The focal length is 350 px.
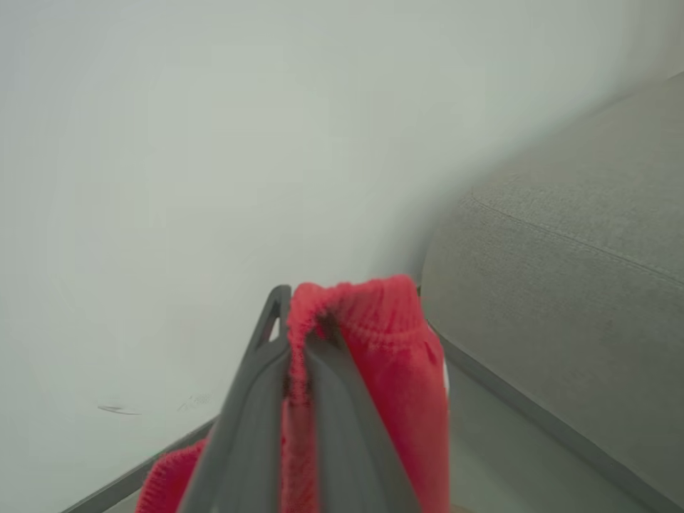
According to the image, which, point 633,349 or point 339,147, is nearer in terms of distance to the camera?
point 633,349

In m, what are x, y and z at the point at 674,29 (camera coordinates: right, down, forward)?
(0.863, -0.590, 0.946)

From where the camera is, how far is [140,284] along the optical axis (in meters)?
0.345

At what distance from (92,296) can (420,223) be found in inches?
19.98

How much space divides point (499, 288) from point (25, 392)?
53.7 cm

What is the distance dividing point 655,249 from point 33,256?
558mm

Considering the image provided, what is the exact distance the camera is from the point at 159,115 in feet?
0.944

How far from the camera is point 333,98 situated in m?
0.398

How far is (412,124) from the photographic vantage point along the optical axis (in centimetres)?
50.1

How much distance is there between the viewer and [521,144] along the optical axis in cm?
72.0

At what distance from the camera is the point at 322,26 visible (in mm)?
349

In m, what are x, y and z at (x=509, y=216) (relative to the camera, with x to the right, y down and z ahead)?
(0.194, -0.047, 0.426)

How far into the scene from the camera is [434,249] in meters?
0.518

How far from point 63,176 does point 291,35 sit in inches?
9.50

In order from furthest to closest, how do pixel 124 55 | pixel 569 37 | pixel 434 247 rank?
1. pixel 569 37
2. pixel 434 247
3. pixel 124 55

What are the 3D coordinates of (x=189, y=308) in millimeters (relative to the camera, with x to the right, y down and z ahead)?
(-182, 63, 400)

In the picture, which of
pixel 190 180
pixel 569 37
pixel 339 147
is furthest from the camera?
pixel 569 37

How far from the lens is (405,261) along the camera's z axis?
664mm

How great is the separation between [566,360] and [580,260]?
114 millimetres

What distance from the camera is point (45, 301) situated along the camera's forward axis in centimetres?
28.8

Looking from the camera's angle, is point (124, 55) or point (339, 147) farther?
point (339, 147)

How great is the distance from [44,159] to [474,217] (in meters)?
0.451

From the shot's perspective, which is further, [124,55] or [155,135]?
[155,135]
